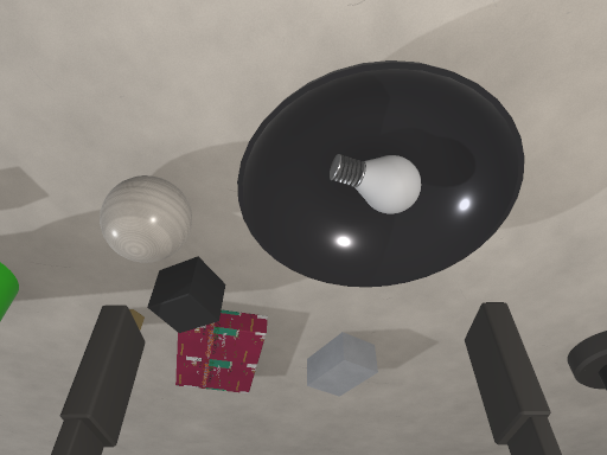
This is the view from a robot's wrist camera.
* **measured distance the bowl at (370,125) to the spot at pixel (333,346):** 24.1 centimeters
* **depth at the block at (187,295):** 32.4 centimeters
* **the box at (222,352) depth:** 41.5 centimeters
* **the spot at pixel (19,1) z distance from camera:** 22.3 centimeters
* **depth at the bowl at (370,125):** 26.5 centimeters
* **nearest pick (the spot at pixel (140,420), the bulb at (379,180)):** The bulb at (379,180)
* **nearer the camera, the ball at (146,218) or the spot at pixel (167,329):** The ball at (146,218)
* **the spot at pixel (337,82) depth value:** 22.9 centimeters
